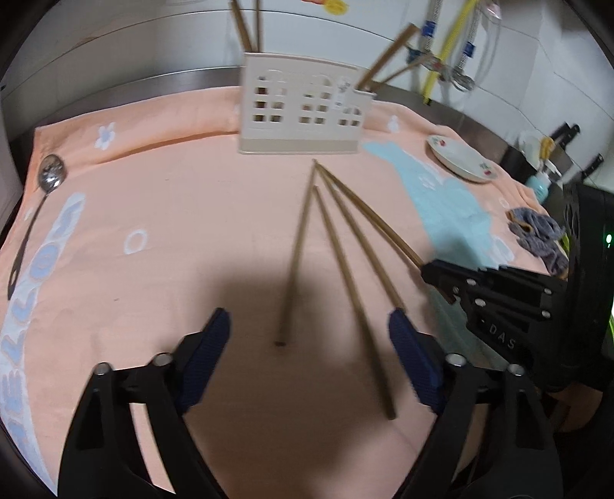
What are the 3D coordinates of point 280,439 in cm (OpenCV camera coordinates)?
(-1.6, 11.0, 10.2)

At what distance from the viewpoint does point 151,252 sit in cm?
16.9

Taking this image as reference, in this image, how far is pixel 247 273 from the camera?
175 millimetres

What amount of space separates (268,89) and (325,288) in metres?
0.240

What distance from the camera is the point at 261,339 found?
14.3 centimetres

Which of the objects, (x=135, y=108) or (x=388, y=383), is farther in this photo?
(x=135, y=108)

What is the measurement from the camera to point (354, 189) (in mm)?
282

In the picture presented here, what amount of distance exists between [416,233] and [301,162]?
0.173 m

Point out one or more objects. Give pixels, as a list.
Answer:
- slotted metal spoon [42,200]
- grey cloth [541,238]

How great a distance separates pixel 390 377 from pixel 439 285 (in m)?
0.080

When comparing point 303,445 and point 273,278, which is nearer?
point 303,445

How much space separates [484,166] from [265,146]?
1.656ft

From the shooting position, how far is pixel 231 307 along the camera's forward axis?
0.154 meters

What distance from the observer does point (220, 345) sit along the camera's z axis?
0.310 ft

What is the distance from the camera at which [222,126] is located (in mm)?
320

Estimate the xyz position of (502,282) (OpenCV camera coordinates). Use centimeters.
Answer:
(15.3, 2.7, 13.9)

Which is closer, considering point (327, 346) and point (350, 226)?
point (327, 346)

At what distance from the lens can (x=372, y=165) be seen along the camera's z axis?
344 millimetres
